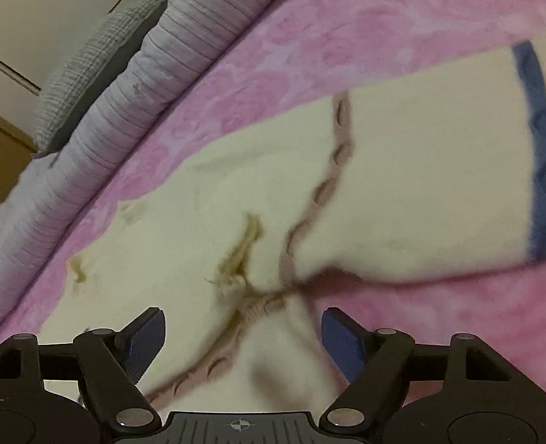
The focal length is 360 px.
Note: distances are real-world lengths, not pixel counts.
The segment joining pixel (505, 272) and pixel (544, 193) has a length of 4.1 centimetres.
Depth-wise, of pixel (320, 135) and pixel (505, 272), the nearer is pixel (505, 272).
Between pixel (323, 10) and pixel (517, 339), the one that comes first in depth is pixel (517, 339).
The depth of pixel (473, 65) is 19.1 centimetres.
Taking pixel (544, 193) as the reference, pixel (212, 358) is farther away by 8.6 centimetres.
